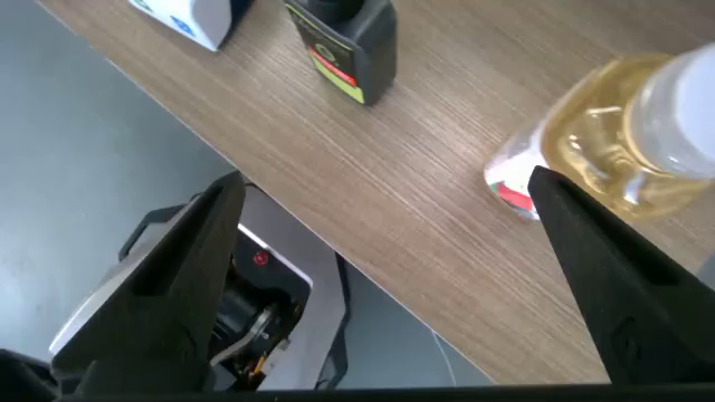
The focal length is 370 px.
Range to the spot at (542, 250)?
0.275 m
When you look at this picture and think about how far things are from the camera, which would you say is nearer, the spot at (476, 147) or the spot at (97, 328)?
The spot at (97, 328)
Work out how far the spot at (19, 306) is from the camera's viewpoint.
1.135 m
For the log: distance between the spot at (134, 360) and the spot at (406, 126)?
0.257 m
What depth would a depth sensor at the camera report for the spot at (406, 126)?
0.292 m
